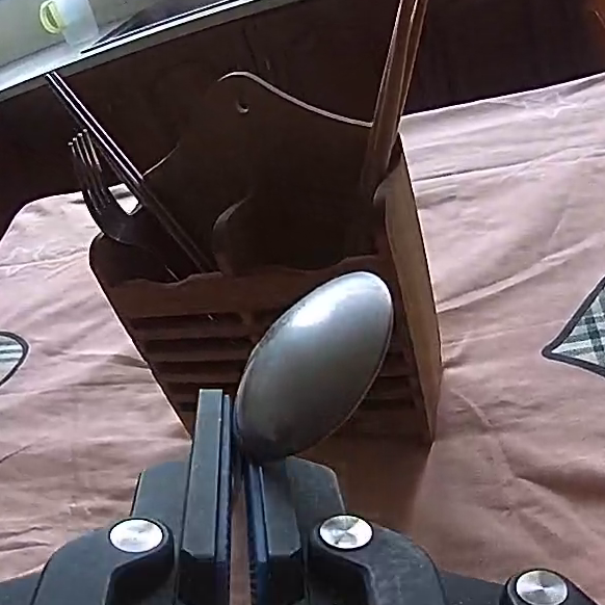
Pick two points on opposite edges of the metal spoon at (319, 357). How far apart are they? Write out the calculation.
Actual size: about 3.6 cm
Edge pixels: (249, 456), (377, 277)
Apparent size = sqrt((377 - 249)^2 + (456 - 277)^2) = 220 px
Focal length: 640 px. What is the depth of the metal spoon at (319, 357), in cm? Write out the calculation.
Depth = focal length * actual size / apparent size = 640 * 3.6 / 220 = 10.5 cm
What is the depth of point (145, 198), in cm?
34.5
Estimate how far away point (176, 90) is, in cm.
151.8
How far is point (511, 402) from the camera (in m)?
0.304
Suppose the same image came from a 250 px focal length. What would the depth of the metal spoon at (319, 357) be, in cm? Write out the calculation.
Depth = focal length * actual size / apparent size = 250 * 3.6 / 220 = 4.1 cm
